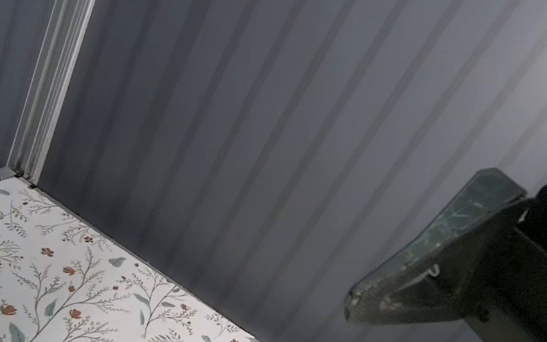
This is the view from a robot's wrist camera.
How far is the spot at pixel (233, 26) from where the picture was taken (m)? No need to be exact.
0.64 m
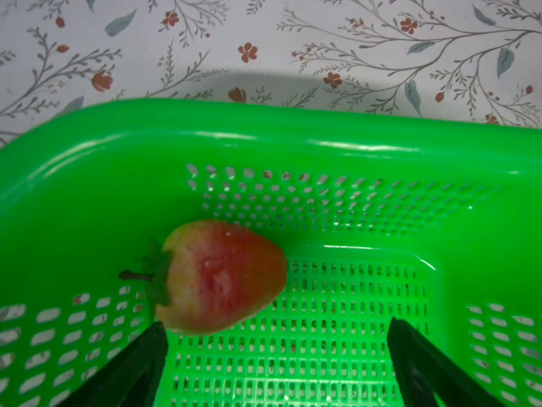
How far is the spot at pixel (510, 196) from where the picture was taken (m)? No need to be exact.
0.09 m
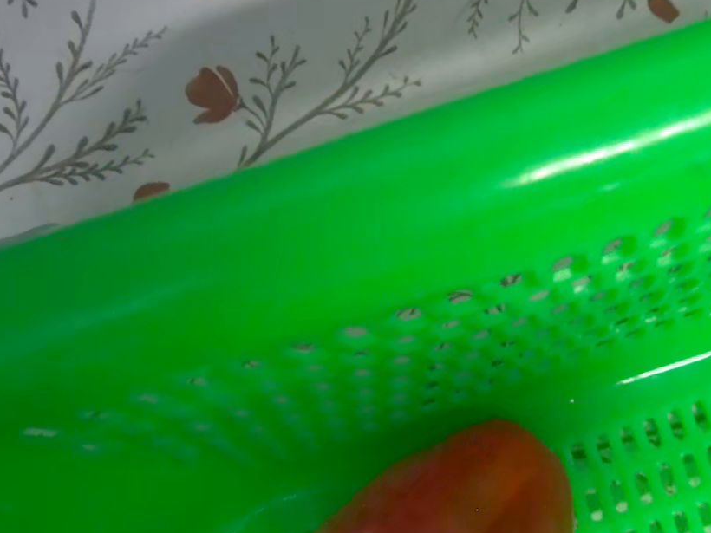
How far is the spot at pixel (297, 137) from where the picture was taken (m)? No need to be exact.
0.18 m
